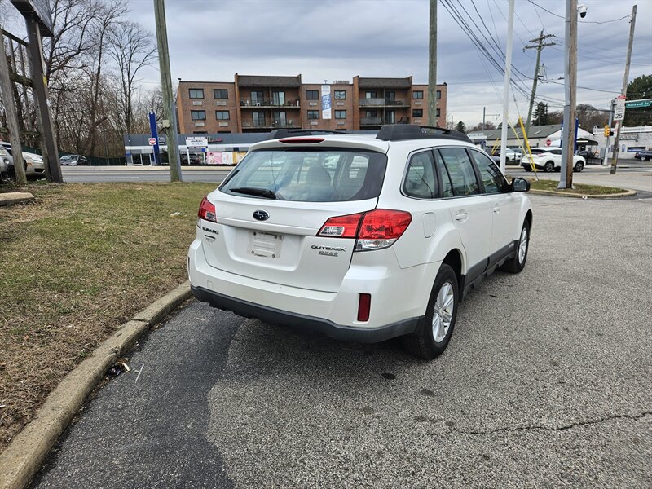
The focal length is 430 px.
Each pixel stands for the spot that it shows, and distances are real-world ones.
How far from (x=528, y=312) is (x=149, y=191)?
9.15 m

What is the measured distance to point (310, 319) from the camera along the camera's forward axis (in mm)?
2865

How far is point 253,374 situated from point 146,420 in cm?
81

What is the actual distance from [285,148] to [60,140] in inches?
2684

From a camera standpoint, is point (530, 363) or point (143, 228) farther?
point (143, 228)

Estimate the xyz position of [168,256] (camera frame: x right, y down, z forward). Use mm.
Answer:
(-2125, 159, 5789)

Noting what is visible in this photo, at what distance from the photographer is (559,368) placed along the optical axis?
129 inches

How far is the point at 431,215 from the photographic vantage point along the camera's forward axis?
318cm

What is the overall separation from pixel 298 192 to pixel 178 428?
1.71 metres

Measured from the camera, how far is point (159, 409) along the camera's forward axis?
2.79 m

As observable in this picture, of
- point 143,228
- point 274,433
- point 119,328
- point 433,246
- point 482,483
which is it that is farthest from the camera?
point 143,228

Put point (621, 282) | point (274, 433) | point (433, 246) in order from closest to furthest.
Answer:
point (274, 433)
point (433, 246)
point (621, 282)

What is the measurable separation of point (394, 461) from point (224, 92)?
69.1 m

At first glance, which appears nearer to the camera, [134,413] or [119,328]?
[134,413]

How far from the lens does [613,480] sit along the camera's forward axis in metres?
2.16

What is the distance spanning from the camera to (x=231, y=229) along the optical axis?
129 inches

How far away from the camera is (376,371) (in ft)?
10.8

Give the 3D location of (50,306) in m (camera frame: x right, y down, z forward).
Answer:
(-2.41, 0.55, 3.76)

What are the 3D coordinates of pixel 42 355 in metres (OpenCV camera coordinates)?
(-2.04, 0.80, 3.09)

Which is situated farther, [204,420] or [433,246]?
[433,246]

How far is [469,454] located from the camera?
7.77ft

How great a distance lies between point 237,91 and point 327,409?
226ft

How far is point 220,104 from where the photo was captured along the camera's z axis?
213 feet
